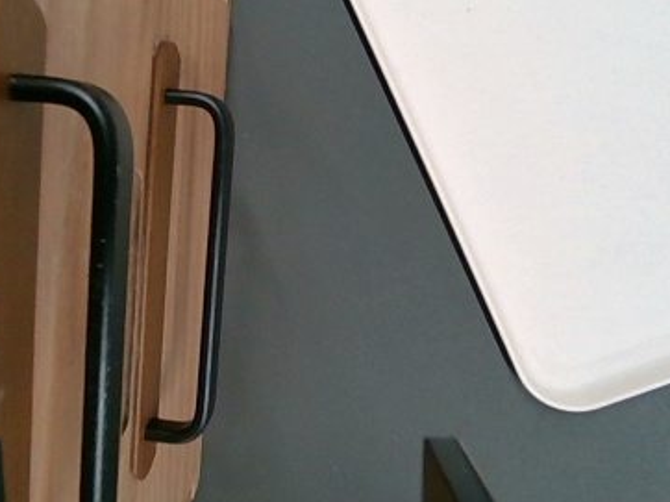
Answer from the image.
**Is the gripper going to be short of the black metal bar handle seen at (x=163, y=432) even after moving 5 in in the direction it points? Reply YES or NO.**
YES

**am i left of the black metal bar handle seen at (x=163, y=432)
Reply YES or NO.**
NO

